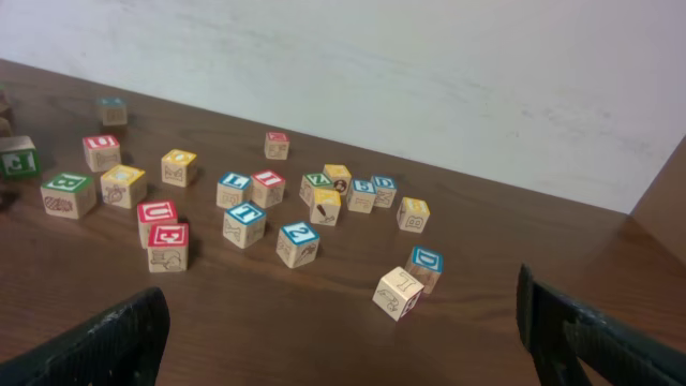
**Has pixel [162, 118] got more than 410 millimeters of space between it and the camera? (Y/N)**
Y

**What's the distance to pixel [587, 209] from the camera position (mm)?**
637 millimeters

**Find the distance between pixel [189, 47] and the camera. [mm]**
564 millimeters

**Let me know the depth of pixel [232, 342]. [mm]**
261 millimeters

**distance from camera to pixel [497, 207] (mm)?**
558 millimeters

